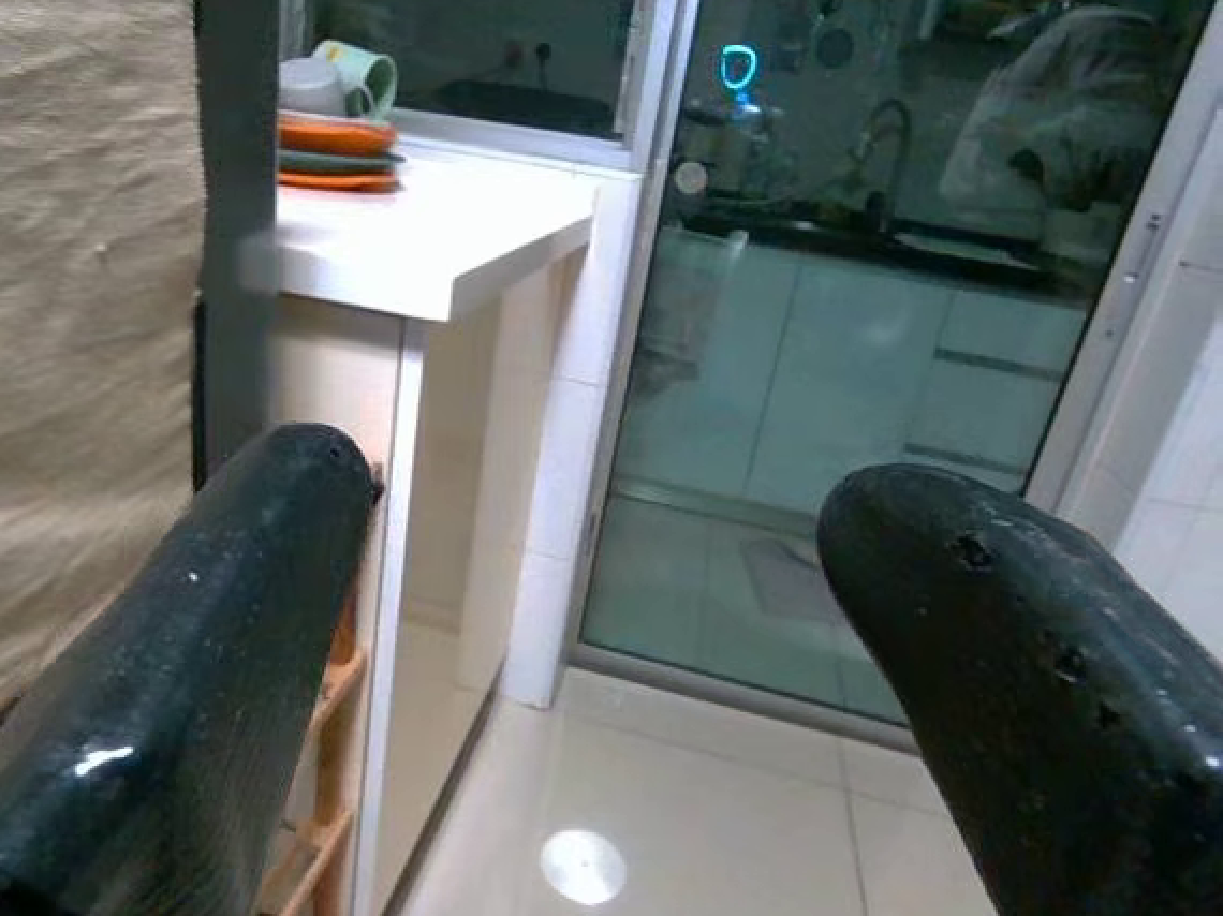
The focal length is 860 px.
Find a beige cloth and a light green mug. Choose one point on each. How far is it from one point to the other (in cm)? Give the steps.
Beige cloth: pixel (28, 170), depth ≈ 30.1 cm
Light green mug: pixel (367, 74), depth ≈ 93.2 cm
Gap across the image ≈ 28.8 cm
Depth gap = 93.2 - 30.1 = 63.1 cm
Distance = √(gap across the image² + depth gap²) = √(28.8² + 63.1²) = 69.4 cm
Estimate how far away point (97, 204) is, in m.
0.335
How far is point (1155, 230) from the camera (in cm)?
93.3
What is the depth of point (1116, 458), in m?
1.005
